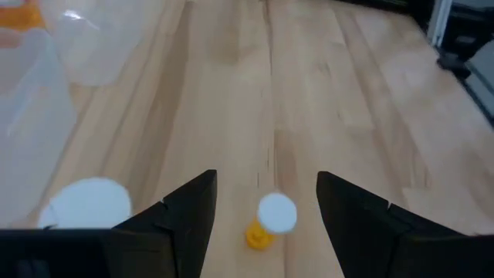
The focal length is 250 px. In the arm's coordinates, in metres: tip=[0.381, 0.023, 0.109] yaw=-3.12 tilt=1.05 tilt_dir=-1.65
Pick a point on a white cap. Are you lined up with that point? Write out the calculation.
White cap: pixel (276, 211)
Going straight down, the gripper lands at: (238, 259)
Error right in the image ≈ 0.018 m
Error up in the image ≈ 0.015 m
Image right, in the arm's axes = (cos(yaw), sin(yaw)) = (cos(-3.12), sin(-3.12)) = (-1.000, -0.022)
Image up, in the arm's axes = (-sin(yaw), cos(yaw)) = (0.022, -1.000)
Move = error right * image right + error up * image up = 0.018 * (-1.000, -0.022) + 0.015 * (0.022, -1.000) = (-0.018, -0.015) m
Target = tip + move = (0.381, 0.023) + (-0.018, -0.015) = (0.363, 0.008) m
Distance to move = sqrt((-0.018)^2 + (-0.015)^2) = 0.023 m
Lined up (within 0.02 m)? 0.023 >= 0.02, so no
